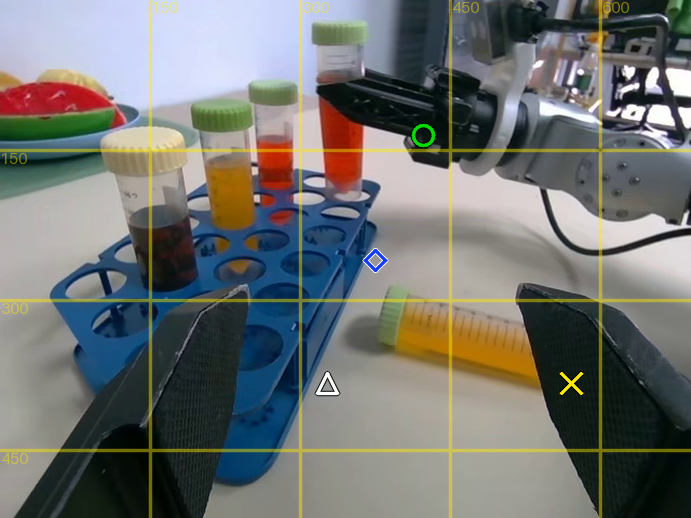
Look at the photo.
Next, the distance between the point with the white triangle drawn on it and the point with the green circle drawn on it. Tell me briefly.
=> Close to 17.2 centimeters.
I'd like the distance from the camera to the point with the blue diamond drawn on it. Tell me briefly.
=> The camera is 33.3 centimeters from the point with the blue diamond drawn on it.
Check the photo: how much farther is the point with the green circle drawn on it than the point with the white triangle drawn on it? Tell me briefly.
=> 5.8 centimeters.
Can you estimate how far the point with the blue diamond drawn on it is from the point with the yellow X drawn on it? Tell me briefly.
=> I'd say 25.5 centimeters.
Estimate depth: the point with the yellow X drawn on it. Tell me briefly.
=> Depth: 7.9 centimeters.
